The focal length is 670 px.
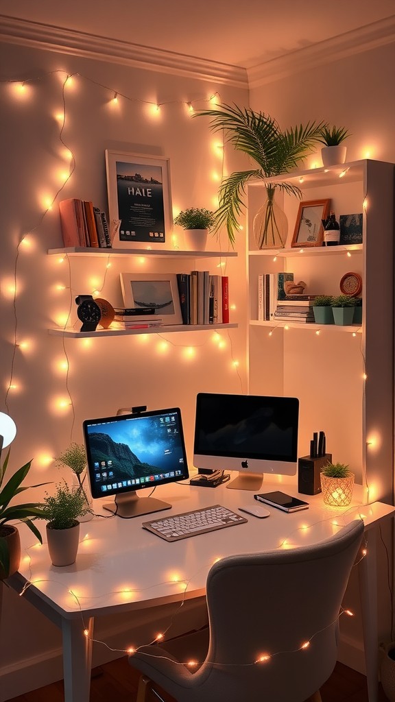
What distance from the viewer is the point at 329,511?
8.54 ft

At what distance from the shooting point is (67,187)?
9.14ft

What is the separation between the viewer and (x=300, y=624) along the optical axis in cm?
182

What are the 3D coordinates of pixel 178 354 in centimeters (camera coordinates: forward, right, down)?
(321, -9, 2)

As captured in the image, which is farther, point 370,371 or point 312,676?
point 370,371

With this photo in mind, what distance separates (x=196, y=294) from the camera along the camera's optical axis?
3.02 metres

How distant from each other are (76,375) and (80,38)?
1.38m

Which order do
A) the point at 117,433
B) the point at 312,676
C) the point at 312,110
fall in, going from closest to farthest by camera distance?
the point at 312,676, the point at 117,433, the point at 312,110

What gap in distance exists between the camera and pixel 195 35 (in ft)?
9.09

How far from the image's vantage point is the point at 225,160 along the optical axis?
331cm

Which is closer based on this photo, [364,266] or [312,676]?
[312,676]

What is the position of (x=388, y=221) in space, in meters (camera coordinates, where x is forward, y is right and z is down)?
(2.72, 0.77, -0.52)

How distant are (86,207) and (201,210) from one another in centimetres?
63

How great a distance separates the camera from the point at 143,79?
9.84 feet

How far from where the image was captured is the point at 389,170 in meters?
2.70

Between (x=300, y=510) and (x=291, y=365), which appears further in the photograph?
(x=291, y=365)

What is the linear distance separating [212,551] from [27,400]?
102cm

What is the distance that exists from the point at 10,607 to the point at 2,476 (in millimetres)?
802

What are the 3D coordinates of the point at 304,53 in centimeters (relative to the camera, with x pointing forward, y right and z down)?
(299, 48, -132)

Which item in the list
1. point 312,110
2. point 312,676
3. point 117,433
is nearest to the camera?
point 312,676

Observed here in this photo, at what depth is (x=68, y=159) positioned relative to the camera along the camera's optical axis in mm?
2785

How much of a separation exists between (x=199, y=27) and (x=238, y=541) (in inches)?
78.1

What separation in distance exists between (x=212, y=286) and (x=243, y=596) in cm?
164
